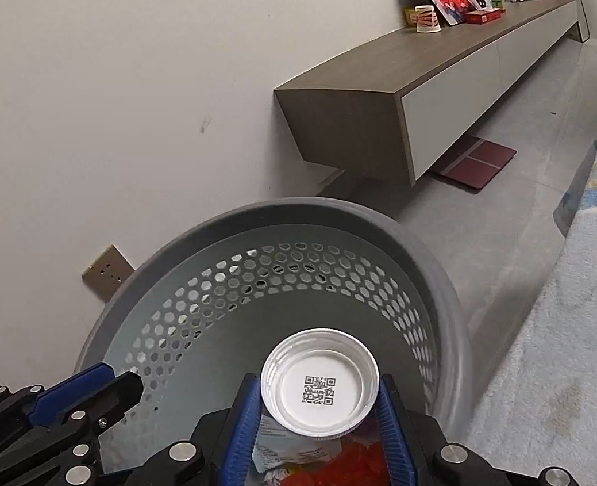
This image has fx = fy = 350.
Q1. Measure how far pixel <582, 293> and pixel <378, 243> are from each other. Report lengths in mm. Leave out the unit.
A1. 130

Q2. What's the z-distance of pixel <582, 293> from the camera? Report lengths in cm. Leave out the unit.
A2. 15.0

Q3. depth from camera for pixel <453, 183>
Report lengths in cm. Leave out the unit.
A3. 91.6

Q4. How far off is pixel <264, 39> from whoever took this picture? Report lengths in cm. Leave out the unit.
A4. 68.9

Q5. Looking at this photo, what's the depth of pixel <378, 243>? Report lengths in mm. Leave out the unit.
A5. 217

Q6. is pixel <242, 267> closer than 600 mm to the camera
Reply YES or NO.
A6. YES

